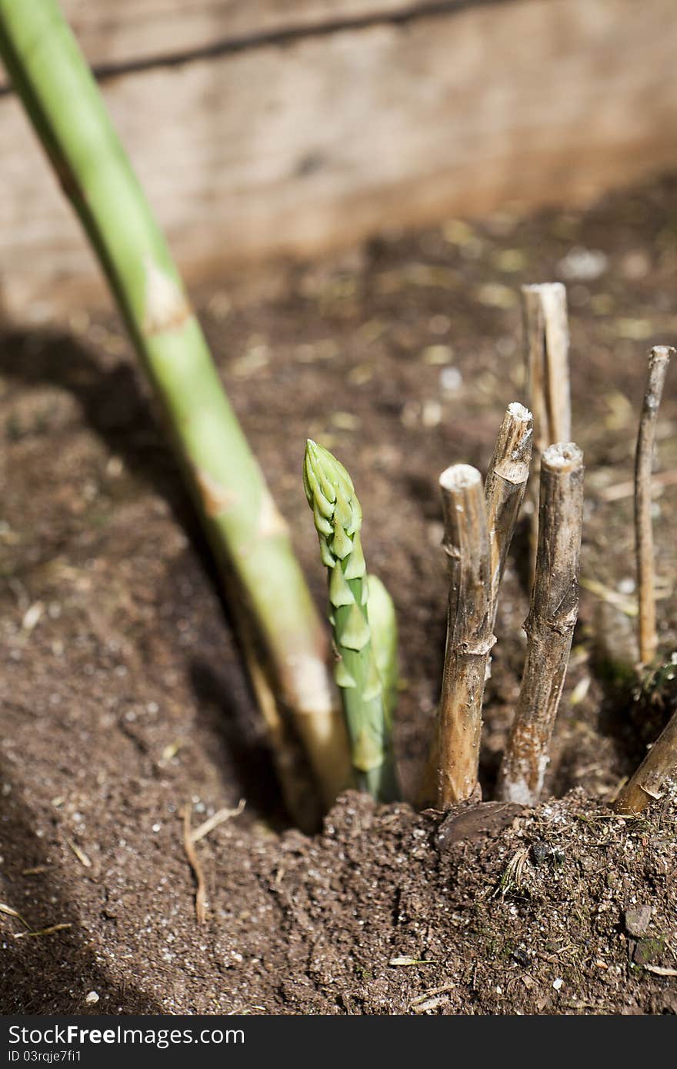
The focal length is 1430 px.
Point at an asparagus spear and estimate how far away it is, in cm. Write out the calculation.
Position in the image: (352, 619)
Edge pixels: (320, 446), (381, 799)
Apparent size = √((381 − 320)² + (799 − 446)²) = 358 px
Real size ≈ 8.7 cm
Distance = focal length × real size ÷ apparent size = 1430 × 8.7 ÷ 358 = 34.8 cm
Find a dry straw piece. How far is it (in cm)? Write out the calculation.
Position in the image: (548, 625)
Edge pixels: (522, 802), (570, 443)
Apparent size = √((570 − 522)² + (802 − 443)²) = 362 px
Real size ≈ 8.4 cm
Distance = focal length × real size ÷ apparent size = 1430 × 8.4 ÷ 362 = 33.2 cm
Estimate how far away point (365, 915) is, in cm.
35.9
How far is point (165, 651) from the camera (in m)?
0.448
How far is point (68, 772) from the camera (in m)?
0.404
